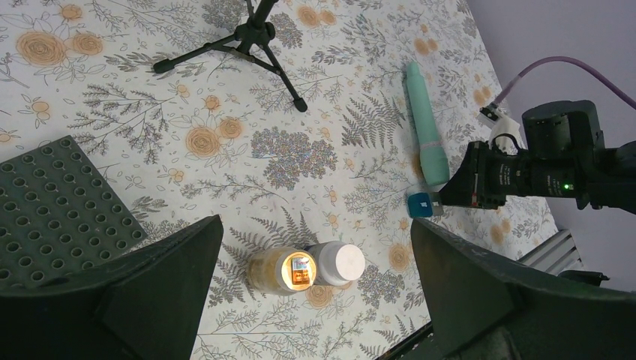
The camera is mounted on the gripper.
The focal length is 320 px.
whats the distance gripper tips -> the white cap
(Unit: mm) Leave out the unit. 212
